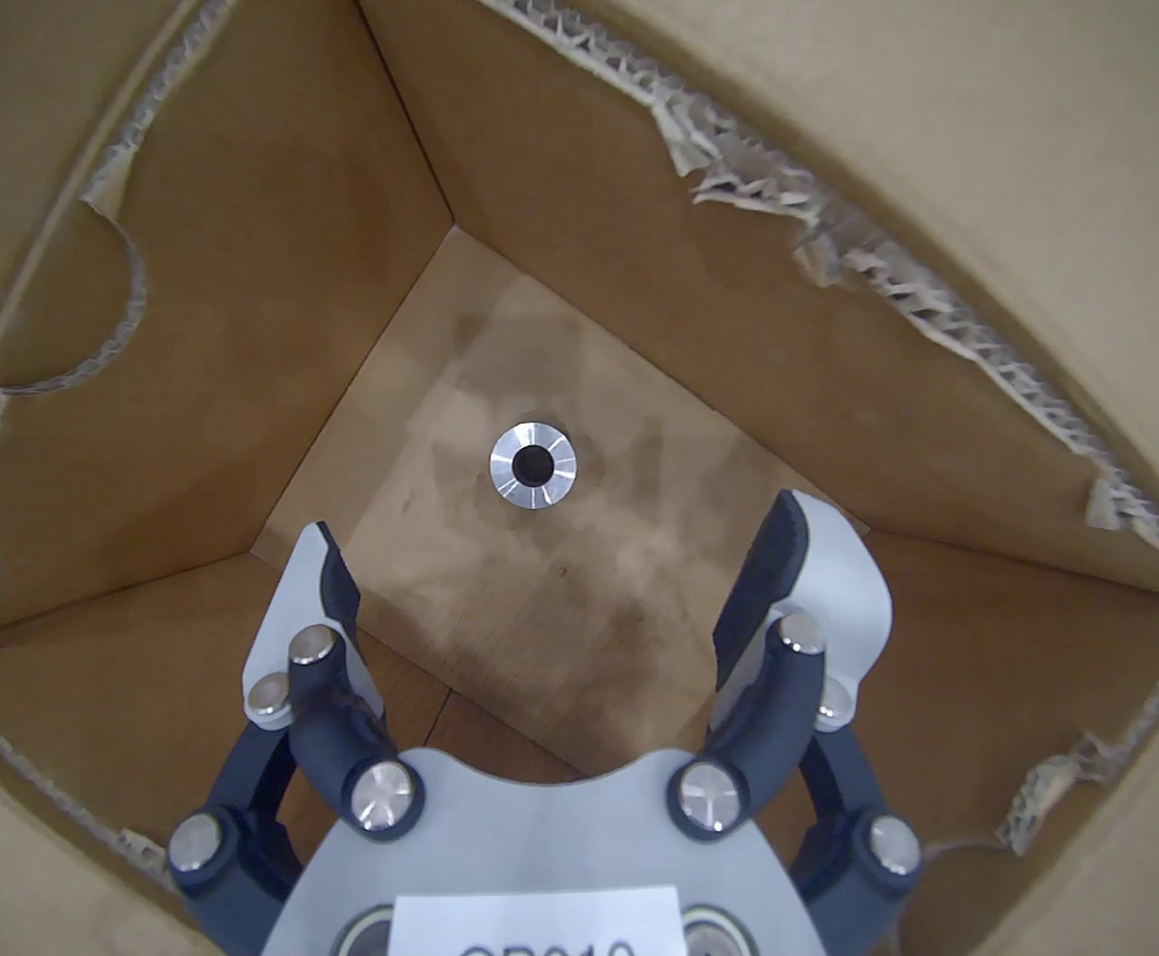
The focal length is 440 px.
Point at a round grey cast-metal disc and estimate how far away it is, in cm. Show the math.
Location: (532, 456)
Edge pixels: (533, 422), (533, 509)
Apparent span = 509 - 422 = 87 px
Actual span ≈ 3.8 cm
Distance = focal length * actual span / apparent span = 440 * 3.8 / 87 = 19.2 cm
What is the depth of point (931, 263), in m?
0.082
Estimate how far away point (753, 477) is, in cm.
24.2
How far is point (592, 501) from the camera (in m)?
0.244
